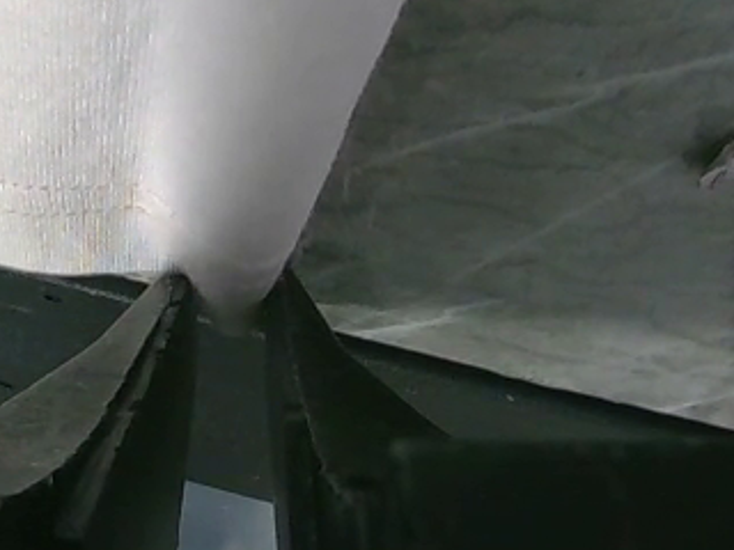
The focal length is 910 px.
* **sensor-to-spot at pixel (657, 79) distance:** 9.2 cm
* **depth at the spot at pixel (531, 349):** 15.3 cm
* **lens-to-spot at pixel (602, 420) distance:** 17.4 cm
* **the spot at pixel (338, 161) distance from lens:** 11.6 cm
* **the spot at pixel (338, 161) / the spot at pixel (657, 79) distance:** 4.1 cm
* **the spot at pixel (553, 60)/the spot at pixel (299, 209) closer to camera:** The spot at pixel (553, 60)
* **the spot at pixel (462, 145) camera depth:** 10.8 cm
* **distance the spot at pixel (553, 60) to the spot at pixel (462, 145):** 1.8 cm
